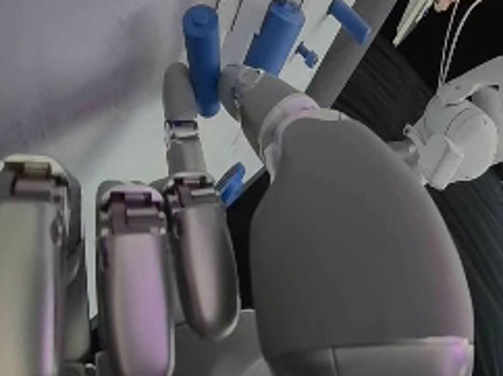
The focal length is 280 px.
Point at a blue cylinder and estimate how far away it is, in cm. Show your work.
Pixel: (271, 48)
Edge pixels: (260, 29), (294, 45)
Span in the image = √((294 − 260)² + (45 − 29)²) = 38 px
True span ≈ 2.1 cm
Depth = focal length × true span / span in the image = 280 × 2.1 / 38 = 15.5 cm
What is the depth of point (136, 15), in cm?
10.2
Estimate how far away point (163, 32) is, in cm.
11.9
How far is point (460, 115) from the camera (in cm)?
29.8
